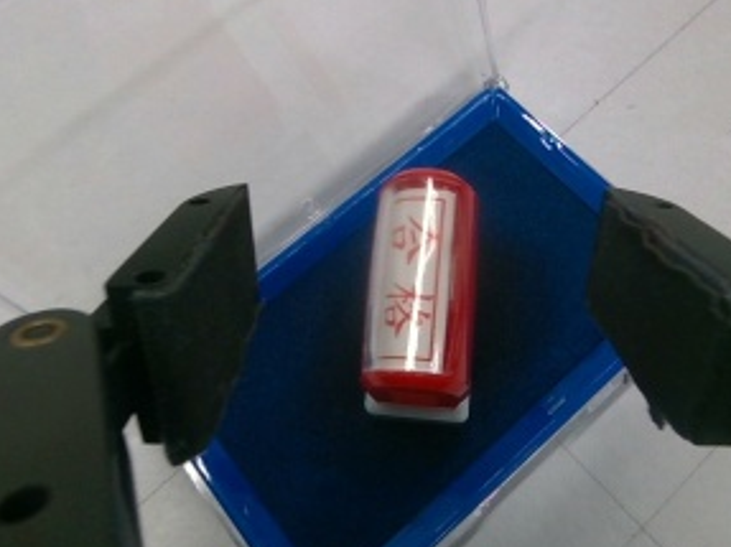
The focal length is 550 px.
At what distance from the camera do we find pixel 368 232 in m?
0.155

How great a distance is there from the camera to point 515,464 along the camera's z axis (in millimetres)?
130

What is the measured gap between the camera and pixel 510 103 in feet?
0.523

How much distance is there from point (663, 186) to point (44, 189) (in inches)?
7.82

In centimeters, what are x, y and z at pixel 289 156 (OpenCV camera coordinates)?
(-2.5, -3.8, 18.2)

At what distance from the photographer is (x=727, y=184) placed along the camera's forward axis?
0.163m

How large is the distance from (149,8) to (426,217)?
0.512ft

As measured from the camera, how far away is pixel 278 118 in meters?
0.187

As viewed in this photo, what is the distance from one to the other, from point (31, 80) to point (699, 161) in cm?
22.9

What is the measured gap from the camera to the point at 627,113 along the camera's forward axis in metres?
0.175

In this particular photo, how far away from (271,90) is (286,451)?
12.0 centimetres

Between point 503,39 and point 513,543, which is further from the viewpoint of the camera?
point 503,39

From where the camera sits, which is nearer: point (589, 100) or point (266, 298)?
point (266, 298)

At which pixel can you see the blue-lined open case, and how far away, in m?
(541, 212), 0.151 m

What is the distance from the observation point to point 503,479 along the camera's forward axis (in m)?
0.130

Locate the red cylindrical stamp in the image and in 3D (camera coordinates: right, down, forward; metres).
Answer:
(418,288), at (0.011, 0.003, 0.114)

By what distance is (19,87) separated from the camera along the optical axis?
0.663 feet

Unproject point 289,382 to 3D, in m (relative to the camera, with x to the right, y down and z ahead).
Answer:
(-0.020, 0.028, 0.143)

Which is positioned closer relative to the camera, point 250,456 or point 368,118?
point 250,456
